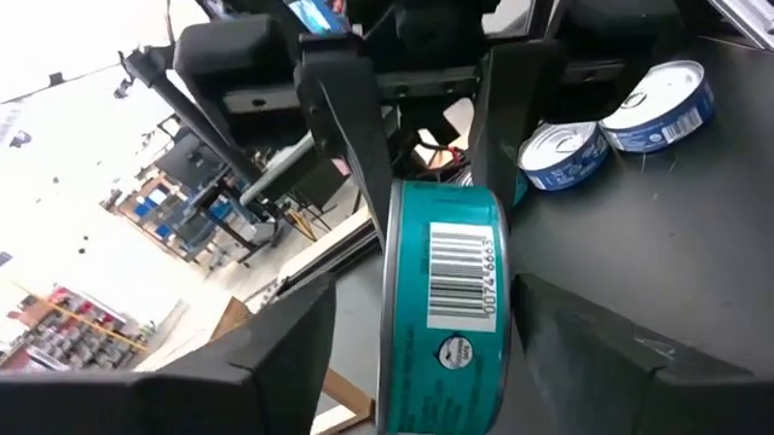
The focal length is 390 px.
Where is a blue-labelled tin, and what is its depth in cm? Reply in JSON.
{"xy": [448, 276], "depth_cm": 9.9}
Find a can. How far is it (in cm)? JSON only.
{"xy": [668, 108], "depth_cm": 31.8}
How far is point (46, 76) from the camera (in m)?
3.193
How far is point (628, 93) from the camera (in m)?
0.171
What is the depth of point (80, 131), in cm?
416.9
